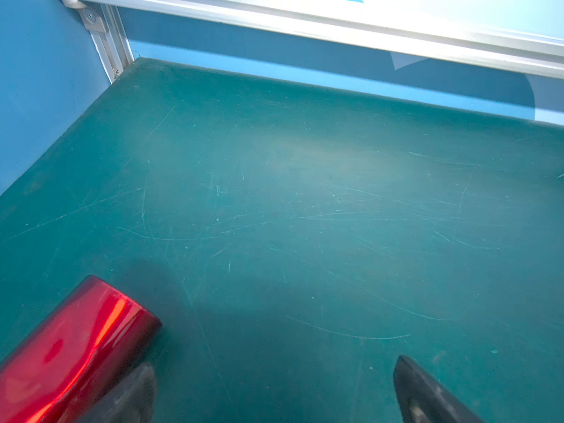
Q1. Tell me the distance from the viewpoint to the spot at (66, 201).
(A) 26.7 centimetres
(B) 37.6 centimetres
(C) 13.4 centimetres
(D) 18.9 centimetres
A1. (D) 18.9 centimetres

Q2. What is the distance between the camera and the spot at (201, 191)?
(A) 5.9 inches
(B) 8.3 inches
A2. (B) 8.3 inches

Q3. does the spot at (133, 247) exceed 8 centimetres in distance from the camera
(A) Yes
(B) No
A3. (A) Yes

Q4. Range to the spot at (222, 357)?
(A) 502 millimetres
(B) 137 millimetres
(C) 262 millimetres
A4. (B) 137 millimetres

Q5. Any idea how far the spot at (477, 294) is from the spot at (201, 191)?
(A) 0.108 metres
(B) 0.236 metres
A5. (B) 0.236 metres

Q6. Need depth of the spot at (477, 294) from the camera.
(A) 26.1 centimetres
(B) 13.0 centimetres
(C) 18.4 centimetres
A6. (C) 18.4 centimetres

